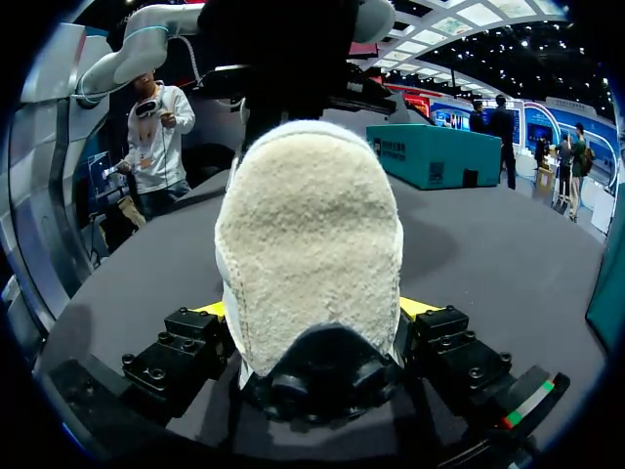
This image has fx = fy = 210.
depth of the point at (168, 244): 26 cm
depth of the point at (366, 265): 6 cm
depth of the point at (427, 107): 417 cm
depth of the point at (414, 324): 8 cm
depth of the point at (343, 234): 6 cm
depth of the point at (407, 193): 38 cm
